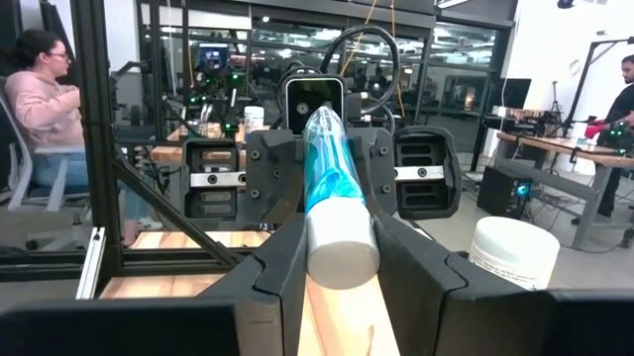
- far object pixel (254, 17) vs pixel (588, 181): pixel (254, 17)
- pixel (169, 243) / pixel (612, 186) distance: 3.54 m
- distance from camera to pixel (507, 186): 3.15 m
